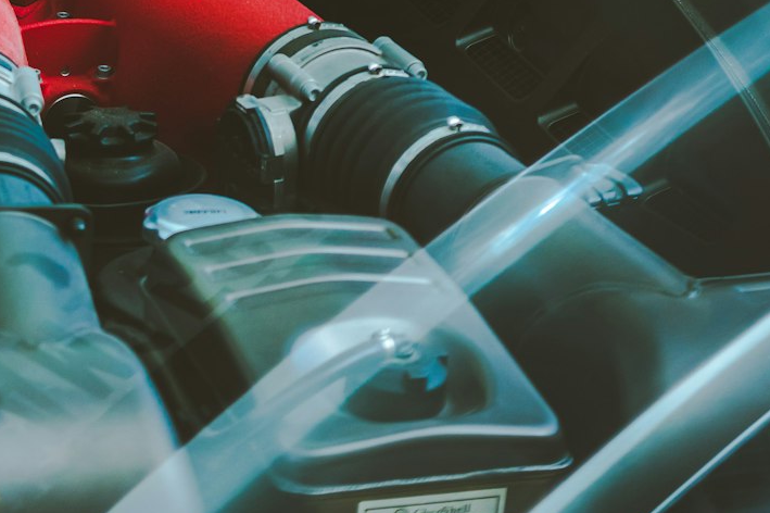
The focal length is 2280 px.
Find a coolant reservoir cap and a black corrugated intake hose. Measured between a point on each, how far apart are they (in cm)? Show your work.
Coolant reservoir cap: at (192, 215), depth ≈ 174.4 cm
Black corrugated intake hose: at (457, 174), depth ≈ 176.1 cm
Difference across the image ≈ 20.7 cm
Depth difference = 176.1 - 174.4 = 1.7 cm
Distance = sqrt(difference across the image^2 + depth difference^2) = sqrt(20.7^2 + 1.7^2) = 20.8 cm
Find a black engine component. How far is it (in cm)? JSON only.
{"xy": [373, 434], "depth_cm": 140.9}
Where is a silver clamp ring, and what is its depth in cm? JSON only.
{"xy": [424, 148], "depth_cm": 180.5}
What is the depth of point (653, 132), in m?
2.039
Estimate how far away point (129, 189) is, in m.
1.929
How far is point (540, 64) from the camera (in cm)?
219.2
